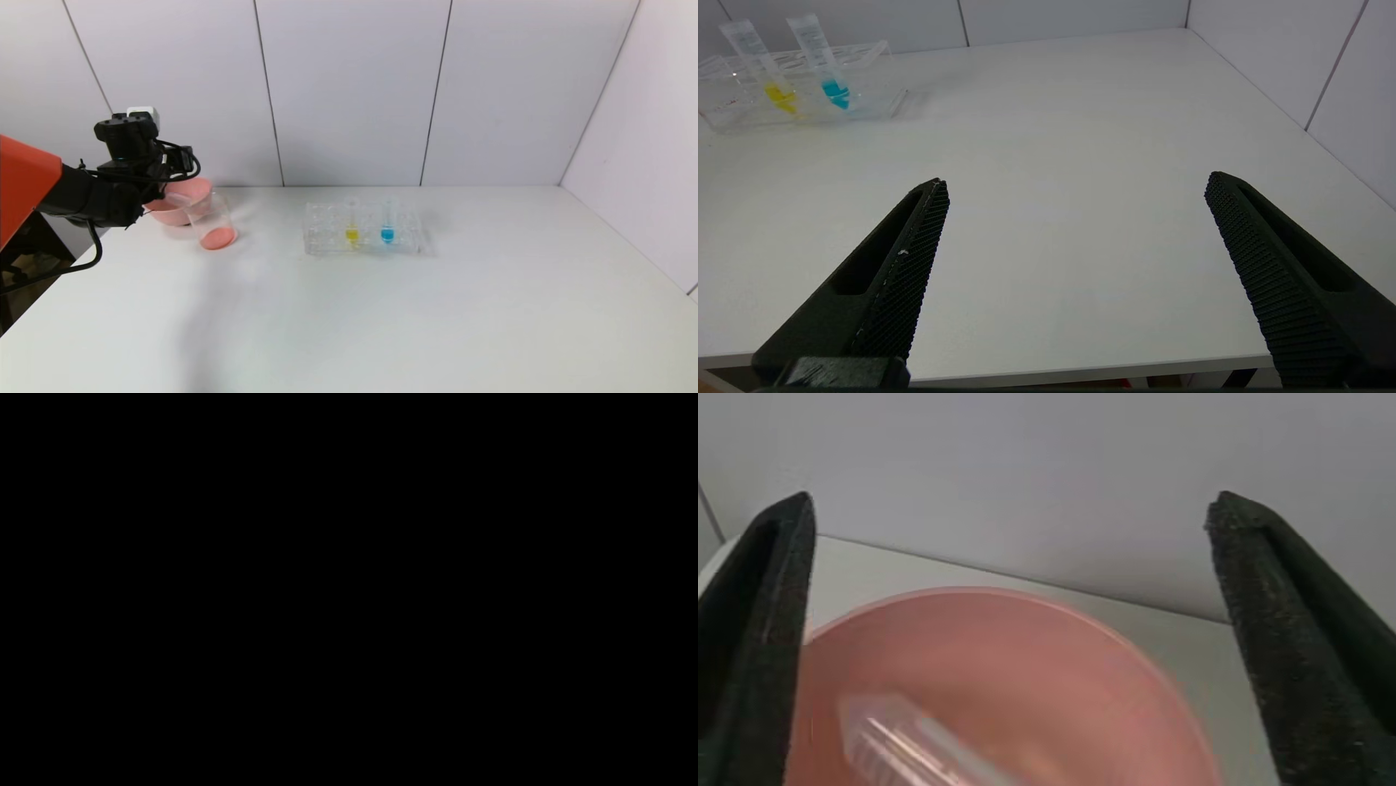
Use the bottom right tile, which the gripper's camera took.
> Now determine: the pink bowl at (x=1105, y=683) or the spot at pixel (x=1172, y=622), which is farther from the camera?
Farther: the spot at pixel (x=1172, y=622)
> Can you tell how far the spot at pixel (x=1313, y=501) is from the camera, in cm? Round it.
Estimated at 28 cm.
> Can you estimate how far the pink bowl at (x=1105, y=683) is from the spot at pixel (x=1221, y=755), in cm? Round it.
8 cm or so.
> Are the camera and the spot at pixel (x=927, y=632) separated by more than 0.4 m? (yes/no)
No
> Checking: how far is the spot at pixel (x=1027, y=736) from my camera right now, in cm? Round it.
Approximately 28 cm.
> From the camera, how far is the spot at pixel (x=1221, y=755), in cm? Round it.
It's about 30 cm away.
